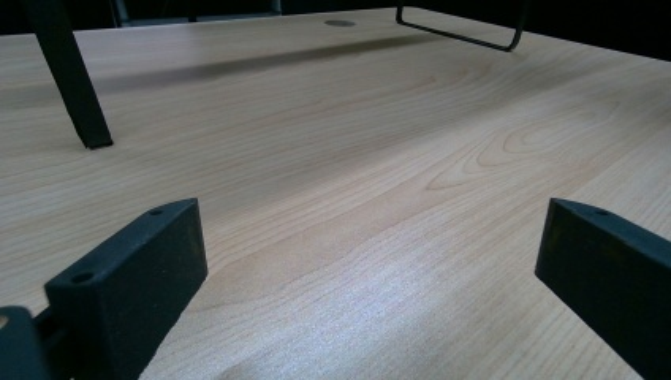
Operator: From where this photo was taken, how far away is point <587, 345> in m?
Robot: 0.158
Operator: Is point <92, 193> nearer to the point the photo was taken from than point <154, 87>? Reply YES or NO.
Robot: YES.
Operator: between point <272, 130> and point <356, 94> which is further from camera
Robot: point <356, 94>
